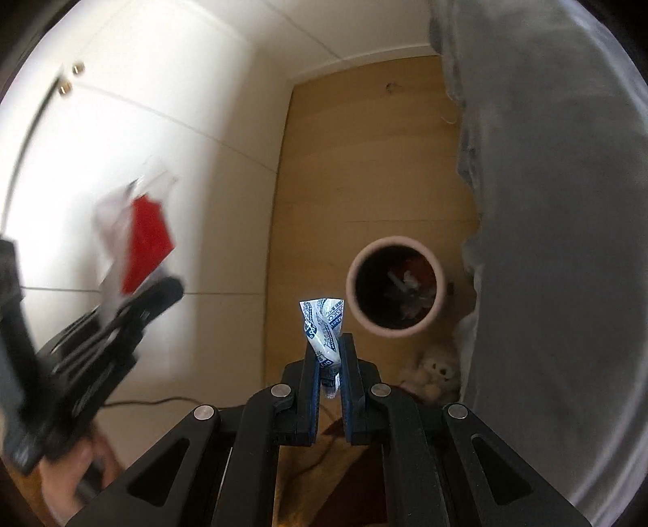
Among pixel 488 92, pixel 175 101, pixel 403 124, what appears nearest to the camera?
pixel 488 92

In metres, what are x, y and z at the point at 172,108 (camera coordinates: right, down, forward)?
(-0.393, -0.429, 0.428)

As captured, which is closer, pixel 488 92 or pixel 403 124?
pixel 488 92

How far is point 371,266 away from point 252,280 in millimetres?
427

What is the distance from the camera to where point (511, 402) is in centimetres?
12.0

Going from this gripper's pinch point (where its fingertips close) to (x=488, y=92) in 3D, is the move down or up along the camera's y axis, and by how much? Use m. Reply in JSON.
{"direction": "up", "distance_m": 0.209}

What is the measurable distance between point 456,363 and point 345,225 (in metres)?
0.471

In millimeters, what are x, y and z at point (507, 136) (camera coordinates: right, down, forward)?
(141, -112, 134)

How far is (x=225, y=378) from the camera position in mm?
684

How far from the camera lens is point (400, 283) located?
549 millimetres

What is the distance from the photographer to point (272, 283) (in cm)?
81.8

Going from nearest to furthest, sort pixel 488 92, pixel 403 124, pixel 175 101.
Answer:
pixel 488 92 → pixel 175 101 → pixel 403 124

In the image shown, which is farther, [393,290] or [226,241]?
[226,241]

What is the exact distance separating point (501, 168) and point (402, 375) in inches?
20.33

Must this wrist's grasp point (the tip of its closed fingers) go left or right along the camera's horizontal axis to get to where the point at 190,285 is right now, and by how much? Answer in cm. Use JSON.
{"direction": "left", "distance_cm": 35.5}

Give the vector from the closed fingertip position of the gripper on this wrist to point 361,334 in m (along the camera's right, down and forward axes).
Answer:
(0.090, 0.116, 0.531)

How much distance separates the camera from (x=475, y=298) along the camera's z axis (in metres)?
0.522

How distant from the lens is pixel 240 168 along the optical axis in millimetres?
674

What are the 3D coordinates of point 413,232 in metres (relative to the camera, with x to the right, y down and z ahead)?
(0.221, -0.117, 0.610)

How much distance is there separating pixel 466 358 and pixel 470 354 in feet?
0.079

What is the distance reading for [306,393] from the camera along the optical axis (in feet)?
0.253

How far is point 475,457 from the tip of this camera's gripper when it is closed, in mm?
95

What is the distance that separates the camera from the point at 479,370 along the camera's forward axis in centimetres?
21.8

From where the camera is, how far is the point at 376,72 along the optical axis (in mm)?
678

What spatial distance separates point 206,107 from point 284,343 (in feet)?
2.517

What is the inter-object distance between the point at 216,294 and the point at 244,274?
0.392ft

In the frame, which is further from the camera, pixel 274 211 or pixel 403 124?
pixel 274 211
